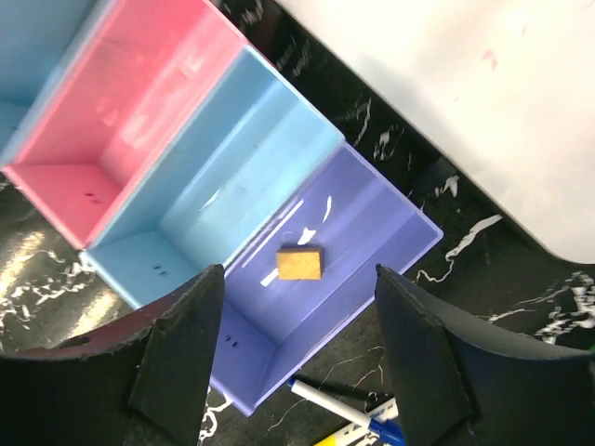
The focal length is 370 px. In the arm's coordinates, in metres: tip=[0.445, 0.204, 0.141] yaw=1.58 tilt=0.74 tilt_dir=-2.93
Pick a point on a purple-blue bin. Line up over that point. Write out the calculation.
Purple-blue bin: at (348, 211)
Going straight down, the gripper lands at: (328, 227)
Error right in the picture ≈ 0.014 m
Error up in the picture ≈ 0.012 m
Picture right, in the arm's axes = (cos(yaw), sin(yaw)) = (cos(1.58), sin(1.58)) = (-0.009, 1.000)
Picture up, in the arm's axes = (-sin(yaw), cos(yaw)) = (-1.000, -0.009)
Move = error right × picture right + error up × picture up = 0.014 × (-0.009, 1.000) + 0.012 × (-1.000, -0.009) = (-0.012, 0.014) m
Target = tip + move = (0.445, 0.204) + (-0.012, 0.014) = (0.433, 0.218) m
Length of the move = √((-0.012)² + 0.014²) = 0.018 m
Lined up already (within 0.02 m)? 0.018 < 0.02, so yes
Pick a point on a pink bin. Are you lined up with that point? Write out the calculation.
Pink bin: at (155, 56)
Going straight down, the gripper lands at: (328, 227)
Error right in the picture ≈ -0.123 m
Error up in the picture ≈ 0.124 m
Picture right, in the arm's axes = (cos(yaw), sin(yaw)) = (cos(1.58), sin(1.58)) = (-0.009, 1.000)
Picture up, in the arm's axes = (-sin(yaw), cos(yaw)) = (-1.000, -0.009)
Move = error right × picture right + error up × picture up = -0.123 × (-0.009, 1.000) + 0.124 × (-1.000, -0.009) = (-0.123, -0.124) m
Target = tip + move = (0.445, 0.204) + (-0.123, -0.124) = (0.322, 0.080) m
Length of the move = √((-0.123)² + (-0.124)²) = 0.175 m
Lined up (within 0.02 m)? 0.175 ≥ 0.02, so no
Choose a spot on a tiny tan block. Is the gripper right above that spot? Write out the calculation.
Tiny tan block: at (298, 264)
Going straight down, the gripper lands at: (328, 227)
Error right in the picture ≈ -0.021 m
Error up in the picture ≈ -0.026 m
Picture right, in the arm's axes = (cos(yaw), sin(yaw)) = (cos(1.58), sin(1.58)) = (-0.009, 1.000)
Picture up, in the arm's axes = (-sin(yaw), cos(yaw)) = (-1.000, -0.009)
Move = error right × picture right + error up × picture up = -0.021 × (-0.009, 1.000) + (-0.026) × (-1.000, -0.009) = (0.026, -0.021) m
Target = tip + move = (0.445, 0.204) + (0.026, -0.021) = (0.471, 0.183) m
Length of the move = √(0.026² + (-0.021)²) = 0.033 m
Lined up (within 0.02 m)? 0.033 ≥ 0.02, so no
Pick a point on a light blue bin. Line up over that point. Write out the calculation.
Light blue bin: at (44, 32)
Going straight down, the gripper lands at: (328, 227)
Error right in the picture ≈ -0.203 m
Error up in the picture ≈ 0.142 m
Picture right, in the arm's axes = (cos(yaw), sin(yaw)) = (cos(1.58), sin(1.58)) = (-0.009, 1.000)
Picture up, in the arm's axes = (-sin(yaw), cos(yaw)) = (-1.000, -0.009)
Move = error right × picture right + error up × picture up = -0.203 × (-0.009, 1.000) + 0.142 × (-1.000, -0.009) = (-0.140, -0.204) m
Target = tip + move = (0.445, 0.204) + (-0.140, -0.204) = (0.305, 0.000) m
Length of the move = √((-0.140)² + (-0.204)²) = 0.247 m
Lined up already (within 0.02 m)? 0.247 ≥ 0.02, so no
